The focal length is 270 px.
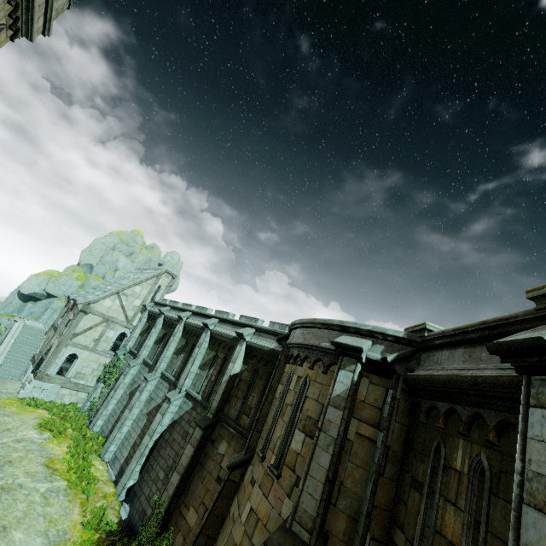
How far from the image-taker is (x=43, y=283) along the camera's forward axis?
108 ft

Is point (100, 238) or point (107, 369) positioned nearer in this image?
point (107, 369)

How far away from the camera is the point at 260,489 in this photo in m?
7.30

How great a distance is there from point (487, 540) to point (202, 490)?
11.3m

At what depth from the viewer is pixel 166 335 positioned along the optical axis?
20.8 meters

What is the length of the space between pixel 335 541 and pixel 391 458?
6.50 ft

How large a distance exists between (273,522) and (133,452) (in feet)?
41.5

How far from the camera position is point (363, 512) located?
214 inches

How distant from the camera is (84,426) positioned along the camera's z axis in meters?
18.5

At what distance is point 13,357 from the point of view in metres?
23.4

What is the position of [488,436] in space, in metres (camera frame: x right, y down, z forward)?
(2.96, 2.25, 3.75)

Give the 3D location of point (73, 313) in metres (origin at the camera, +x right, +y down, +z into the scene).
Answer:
(-17.34, 3.53, 23.77)

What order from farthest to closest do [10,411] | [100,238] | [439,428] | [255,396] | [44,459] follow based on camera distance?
1. [100,238]
2. [10,411]
3. [44,459]
4. [255,396]
5. [439,428]

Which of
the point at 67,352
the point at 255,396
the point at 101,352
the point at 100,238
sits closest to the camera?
the point at 255,396

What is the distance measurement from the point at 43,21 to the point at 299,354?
13621 millimetres

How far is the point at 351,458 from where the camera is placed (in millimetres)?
6035

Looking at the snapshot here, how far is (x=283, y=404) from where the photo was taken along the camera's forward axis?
836cm

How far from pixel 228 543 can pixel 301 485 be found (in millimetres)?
3272

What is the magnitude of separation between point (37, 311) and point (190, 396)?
29.4 meters

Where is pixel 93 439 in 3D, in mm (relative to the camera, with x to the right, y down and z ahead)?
(-11255, 10453, 17109)

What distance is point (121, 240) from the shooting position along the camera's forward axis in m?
41.1

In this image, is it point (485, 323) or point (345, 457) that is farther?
point (345, 457)

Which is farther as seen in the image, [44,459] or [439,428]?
[44,459]
